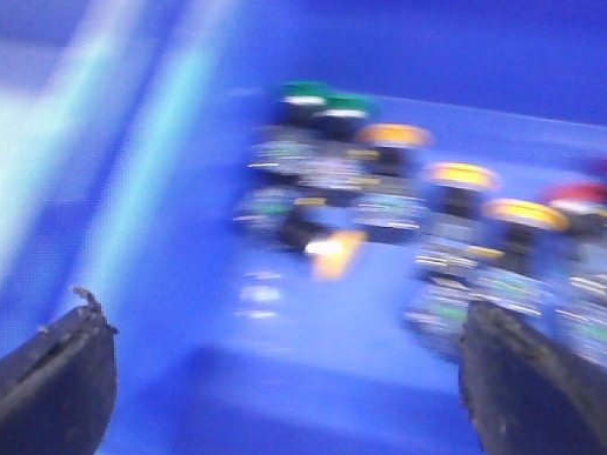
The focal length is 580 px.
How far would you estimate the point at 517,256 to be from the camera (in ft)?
1.206

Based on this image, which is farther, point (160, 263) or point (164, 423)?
point (164, 423)

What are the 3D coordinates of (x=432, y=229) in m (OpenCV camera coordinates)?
(0.081, 0.001, 0.368)

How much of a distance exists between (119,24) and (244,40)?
7.7cm

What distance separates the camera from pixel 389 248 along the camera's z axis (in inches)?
15.54

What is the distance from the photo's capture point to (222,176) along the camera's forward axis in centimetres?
35.0

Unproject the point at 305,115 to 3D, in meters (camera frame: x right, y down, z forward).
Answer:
(0.001, -0.080, 0.412)

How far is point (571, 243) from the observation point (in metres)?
0.366

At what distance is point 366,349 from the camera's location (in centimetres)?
36.9

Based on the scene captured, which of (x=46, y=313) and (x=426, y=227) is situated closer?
(x=46, y=313)

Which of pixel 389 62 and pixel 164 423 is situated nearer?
pixel 164 423

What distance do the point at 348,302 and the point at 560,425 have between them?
0.994 feet

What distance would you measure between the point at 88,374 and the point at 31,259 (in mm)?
174

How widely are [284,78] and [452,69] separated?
4.76 inches

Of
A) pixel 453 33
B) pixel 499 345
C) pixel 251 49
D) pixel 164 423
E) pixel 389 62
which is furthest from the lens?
pixel 389 62

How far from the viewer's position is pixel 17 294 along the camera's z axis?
243mm

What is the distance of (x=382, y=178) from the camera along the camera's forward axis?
0.390 metres

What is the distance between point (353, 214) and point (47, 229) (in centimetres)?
19.9

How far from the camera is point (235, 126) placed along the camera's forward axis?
1.179 feet

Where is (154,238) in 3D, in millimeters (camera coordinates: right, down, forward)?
(-67, 5, 258)

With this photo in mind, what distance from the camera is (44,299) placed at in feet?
0.864

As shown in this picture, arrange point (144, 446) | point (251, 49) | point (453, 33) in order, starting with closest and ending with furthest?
point (144, 446), point (251, 49), point (453, 33)

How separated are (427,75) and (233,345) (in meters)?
0.235
